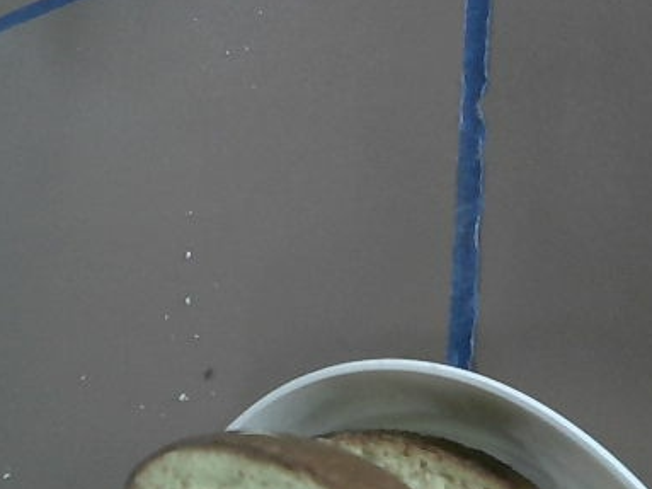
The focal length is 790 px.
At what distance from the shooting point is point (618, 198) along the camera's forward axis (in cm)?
21.8

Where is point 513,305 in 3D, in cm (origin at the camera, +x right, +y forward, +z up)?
(5.6, 23.2, -1.8)

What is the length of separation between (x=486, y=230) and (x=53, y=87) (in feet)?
0.899

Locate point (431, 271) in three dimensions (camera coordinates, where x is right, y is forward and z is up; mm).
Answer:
(34, 252, -9)

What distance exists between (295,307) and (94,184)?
5.76 inches

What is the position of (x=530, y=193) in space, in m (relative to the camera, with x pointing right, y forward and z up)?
(0.062, 0.235, 0.015)

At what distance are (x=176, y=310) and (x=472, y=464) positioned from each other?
0.526 feet

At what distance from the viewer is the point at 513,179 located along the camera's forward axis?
0.786 ft

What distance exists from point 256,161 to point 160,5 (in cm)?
11.1

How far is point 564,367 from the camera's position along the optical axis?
21.9 centimetres

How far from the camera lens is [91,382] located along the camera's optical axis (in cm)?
35.3

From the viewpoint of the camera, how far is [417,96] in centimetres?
26.8

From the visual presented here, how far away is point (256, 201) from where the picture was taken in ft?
1.013

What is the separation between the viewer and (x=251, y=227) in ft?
1.011

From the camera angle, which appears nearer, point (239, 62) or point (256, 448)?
point (256, 448)

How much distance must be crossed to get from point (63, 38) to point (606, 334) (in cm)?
32.9

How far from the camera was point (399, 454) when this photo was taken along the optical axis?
215mm

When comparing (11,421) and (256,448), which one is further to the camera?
(11,421)

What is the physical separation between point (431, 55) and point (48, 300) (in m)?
0.227

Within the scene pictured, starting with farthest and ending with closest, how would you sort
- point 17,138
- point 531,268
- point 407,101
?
point 17,138
point 407,101
point 531,268

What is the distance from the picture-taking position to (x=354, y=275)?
272 millimetres

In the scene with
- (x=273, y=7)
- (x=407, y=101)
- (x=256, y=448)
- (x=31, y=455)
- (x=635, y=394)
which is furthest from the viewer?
(x=31, y=455)
